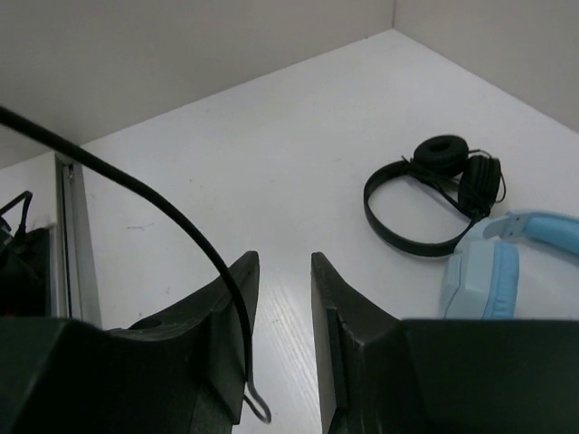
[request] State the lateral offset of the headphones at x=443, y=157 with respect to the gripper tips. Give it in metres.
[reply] Right by 0.19 m.
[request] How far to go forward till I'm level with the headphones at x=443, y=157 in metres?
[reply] About 0.26 m.
